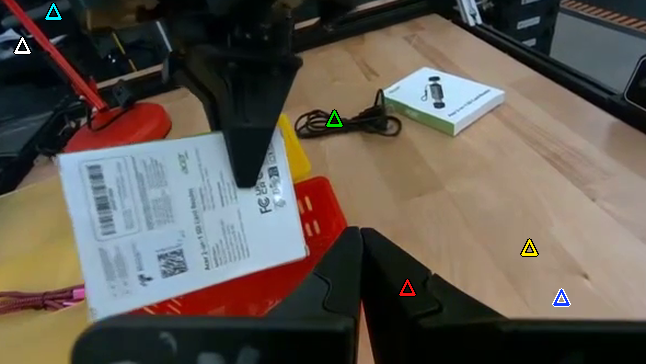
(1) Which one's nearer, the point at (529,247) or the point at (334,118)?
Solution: The point at (529,247), it seems.
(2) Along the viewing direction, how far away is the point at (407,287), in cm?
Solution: 6.7 cm from the camera.
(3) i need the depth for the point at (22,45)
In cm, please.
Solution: Estimated at 164.9 cm.
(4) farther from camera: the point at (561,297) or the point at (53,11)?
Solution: It would be the point at (53,11).
